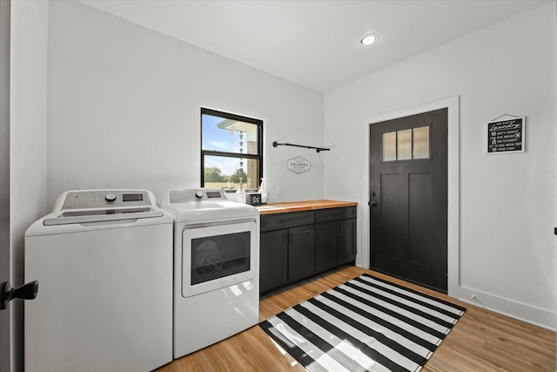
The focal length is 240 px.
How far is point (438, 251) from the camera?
260 centimetres

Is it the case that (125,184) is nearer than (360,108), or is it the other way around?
(125,184)

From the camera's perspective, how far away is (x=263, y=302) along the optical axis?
236 centimetres

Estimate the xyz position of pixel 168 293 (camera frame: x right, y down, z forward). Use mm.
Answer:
(-716, 697, 1562)

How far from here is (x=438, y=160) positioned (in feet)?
8.49

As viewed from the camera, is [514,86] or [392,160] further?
[392,160]

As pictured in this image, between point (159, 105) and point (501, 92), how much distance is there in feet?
10.4

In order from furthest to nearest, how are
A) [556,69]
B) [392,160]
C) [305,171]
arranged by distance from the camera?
[305,171] → [392,160] → [556,69]

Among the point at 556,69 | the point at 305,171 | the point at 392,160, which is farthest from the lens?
the point at 305,171

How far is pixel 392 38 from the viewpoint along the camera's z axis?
2432 millimetres

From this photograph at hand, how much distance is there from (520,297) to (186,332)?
9.04 ft

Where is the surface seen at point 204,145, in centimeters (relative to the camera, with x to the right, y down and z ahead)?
(-83, -46, 269)

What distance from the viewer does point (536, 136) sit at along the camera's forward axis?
2.00 m

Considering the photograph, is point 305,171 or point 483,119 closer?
point 483,119

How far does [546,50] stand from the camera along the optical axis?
196 cm

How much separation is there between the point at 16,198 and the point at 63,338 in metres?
0.75

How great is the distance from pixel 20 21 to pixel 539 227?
376 cm

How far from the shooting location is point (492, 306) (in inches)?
87.1

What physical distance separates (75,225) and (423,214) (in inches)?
121

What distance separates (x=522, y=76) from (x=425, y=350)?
7.83 ft

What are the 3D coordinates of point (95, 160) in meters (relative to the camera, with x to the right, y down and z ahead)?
(-1.54, -0.21, 2.01)

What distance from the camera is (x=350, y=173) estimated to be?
3432 millimetres

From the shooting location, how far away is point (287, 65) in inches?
118
